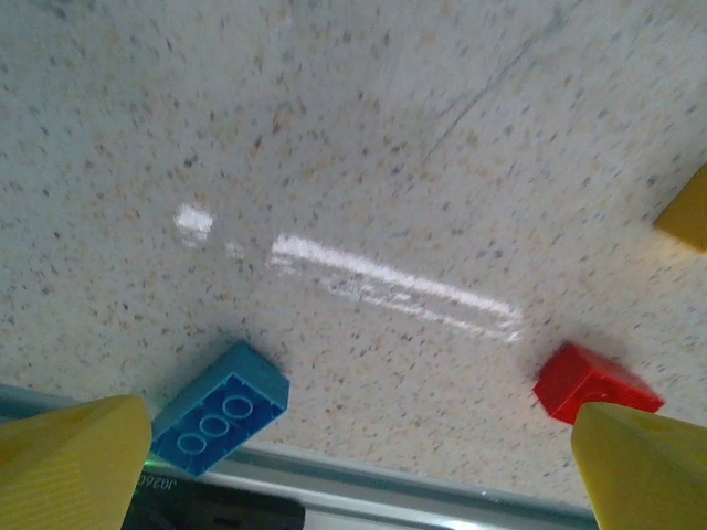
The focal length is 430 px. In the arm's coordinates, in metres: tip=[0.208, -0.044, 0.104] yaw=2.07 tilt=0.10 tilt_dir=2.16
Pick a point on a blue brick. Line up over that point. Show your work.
Blue brick: pixel (222, 407)
Where the gripper would land: (338, 243)
Offset right in the picture: about -0.054 m
Offset up in the picture: about -0.067 m
Picture right, in the arm's axes = (cos(yaw), sin(yaw)) = (cos(2.07), sin(2.07)) = (-0.479, 0.878)
Picture up, in the arm's axes = (-sin(yaw), cos(yaw)) = (-0.878, -0.479)
Move = offset right * picture right + offset up * picture up = -0.054 * (-0.479, 0.878) + (-0.067) * (-0.878, -0.479) = (0.085, -0.015) m
Goal = tip + move = (0.208, -0.044) + (0.085, -0.015) = (0.293, -0.059) m
Distance to move = sqrt(0.085^2 + (-0.015)^2) = 0.086 m
Lined up before the move (within 0.02 m)? 0.086 >= 0.02, so no
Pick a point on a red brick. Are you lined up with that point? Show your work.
Red brick: pixel (591, 381)
Where the gripper would land: (338, 243)
Offset right in the picture: about 0.113 m
Offset up in the picture: about -0.064 m
Picture right, in the arm's axes = (cos(yaw), sin(yaw)) = (cos(2.07), sin(2.07)) = (-0.479, 0.878)
Picture up, in the arm's axes = (-sin(yaw), cos(yaw)) = (-0.878, -0.479)
Move = offset right * picture right + offset up * picture up = 0.113 * (-0.479, 0.878) + (-0.064) * (-0.878, -0.479) = (0.002, 0.130) m
Goal = tip + move = (0.208, -0.044) + (0.002, 0.130) = (0.210, 0.086) m
Distance to move = sqrt(0.002^2 + 0.130^2) = 0.130 m
Lined up (within 0.02 m)? 0.130 >= 0.02, so no
